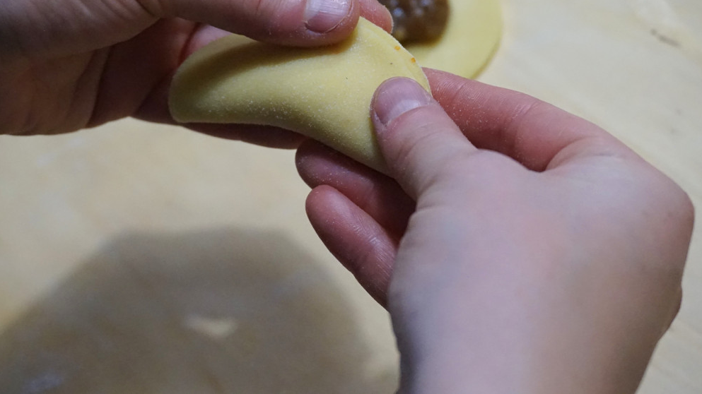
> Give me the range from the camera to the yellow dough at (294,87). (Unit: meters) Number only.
0.179
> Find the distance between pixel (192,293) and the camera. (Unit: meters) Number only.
0.242
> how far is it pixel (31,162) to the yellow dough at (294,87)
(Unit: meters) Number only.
0.136
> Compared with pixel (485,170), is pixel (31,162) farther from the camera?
Yes
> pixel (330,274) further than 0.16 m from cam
Yes
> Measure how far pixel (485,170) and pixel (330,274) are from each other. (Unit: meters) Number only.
0.112
